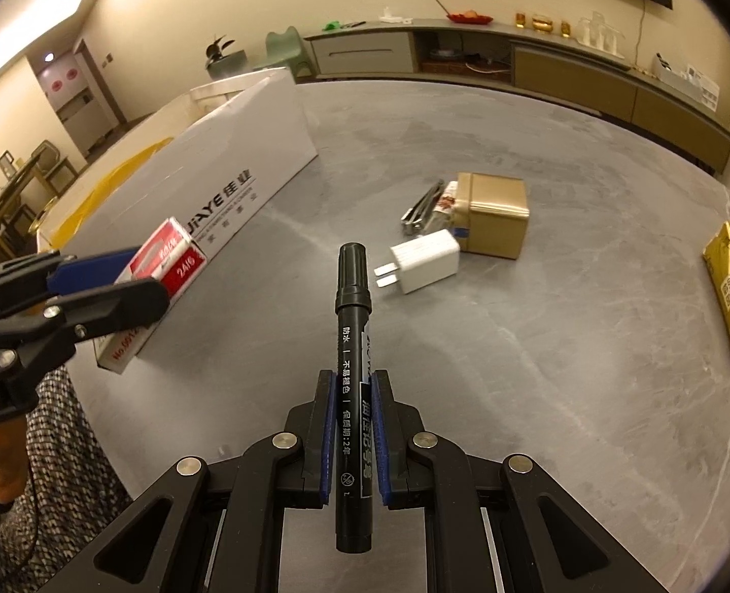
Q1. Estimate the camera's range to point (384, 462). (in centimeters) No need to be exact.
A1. 7

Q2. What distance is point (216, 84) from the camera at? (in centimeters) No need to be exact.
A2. 31

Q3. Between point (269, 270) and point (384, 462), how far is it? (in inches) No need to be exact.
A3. 8

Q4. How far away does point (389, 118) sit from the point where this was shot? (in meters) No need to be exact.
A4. 0.38

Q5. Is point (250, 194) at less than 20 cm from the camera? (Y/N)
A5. N

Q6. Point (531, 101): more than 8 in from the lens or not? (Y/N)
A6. Y

